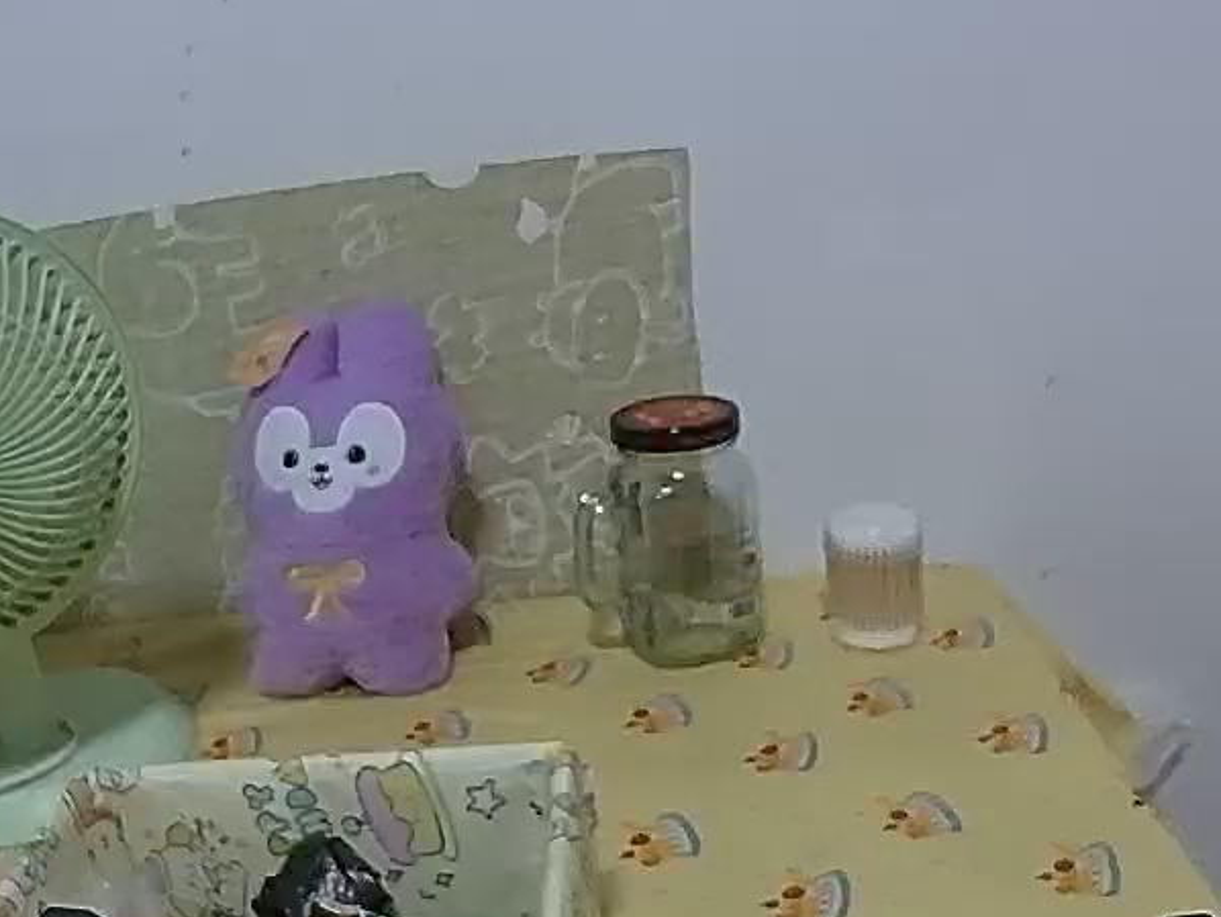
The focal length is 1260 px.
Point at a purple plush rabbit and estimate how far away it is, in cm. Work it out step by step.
Position in the image: (356, 581)
Edges: (349, 306), (361, 687)
Apparent size = sqrt((361 - 349)^2 + (687 - 306)^2) = 381 px
Actual size: about 22.4 cm
Distance = focal length * actual size / apparent size = 1260 * 22.4 / 381 = 74.1 cm
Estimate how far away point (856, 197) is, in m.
0.734
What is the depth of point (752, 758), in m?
0.612
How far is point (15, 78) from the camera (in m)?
0.669
